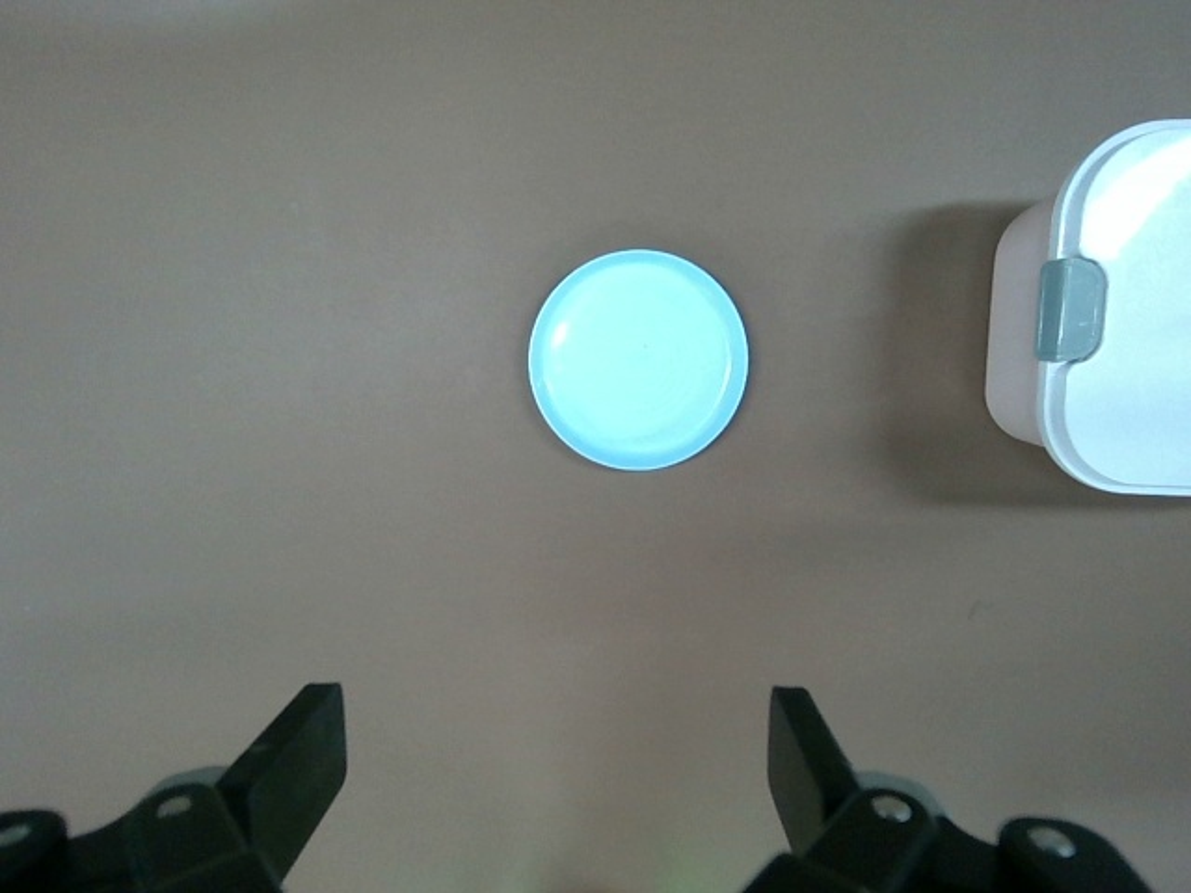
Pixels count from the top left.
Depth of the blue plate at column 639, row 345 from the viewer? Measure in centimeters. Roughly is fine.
62 centimeters
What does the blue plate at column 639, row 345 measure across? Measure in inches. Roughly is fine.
7 inches
